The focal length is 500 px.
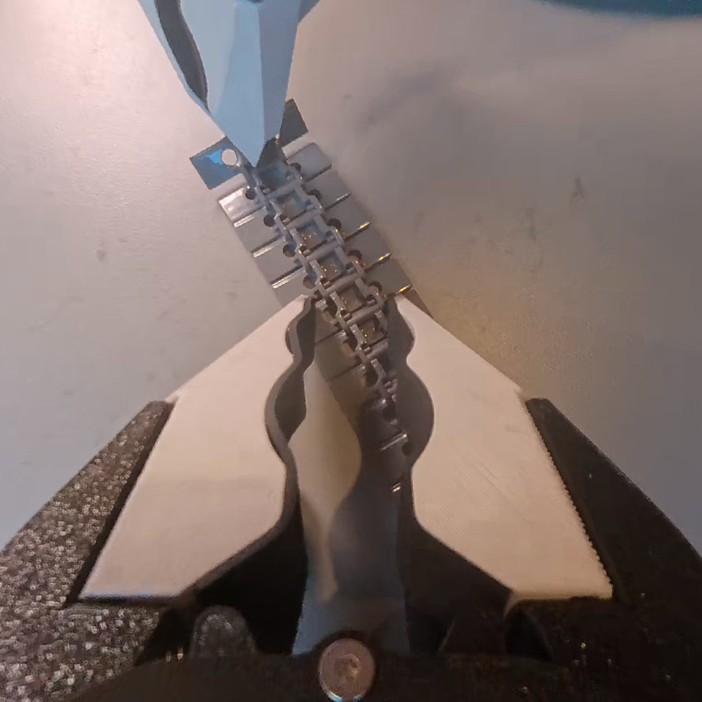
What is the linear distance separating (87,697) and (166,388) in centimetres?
11.1

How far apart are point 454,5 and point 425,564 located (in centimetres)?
19.0

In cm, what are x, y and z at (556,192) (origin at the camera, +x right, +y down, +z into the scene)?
(6.8, -5.2, 16.4)

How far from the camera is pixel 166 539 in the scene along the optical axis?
7.0 cm

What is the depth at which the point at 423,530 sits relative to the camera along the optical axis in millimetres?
71

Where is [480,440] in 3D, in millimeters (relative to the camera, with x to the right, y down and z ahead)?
(23, 16, 86)

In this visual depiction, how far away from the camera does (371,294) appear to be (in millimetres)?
154

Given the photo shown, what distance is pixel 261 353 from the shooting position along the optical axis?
0.359 ft

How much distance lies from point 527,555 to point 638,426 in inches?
4.03

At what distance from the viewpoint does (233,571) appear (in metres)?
0.066

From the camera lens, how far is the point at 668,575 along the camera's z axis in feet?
0.211

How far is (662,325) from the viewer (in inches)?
6.06

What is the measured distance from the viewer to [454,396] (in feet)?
0.317

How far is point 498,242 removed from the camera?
161 millimetres

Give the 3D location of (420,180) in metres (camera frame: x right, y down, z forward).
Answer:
(0.023, -0.057, 0.166)

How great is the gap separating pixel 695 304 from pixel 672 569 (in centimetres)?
12.0
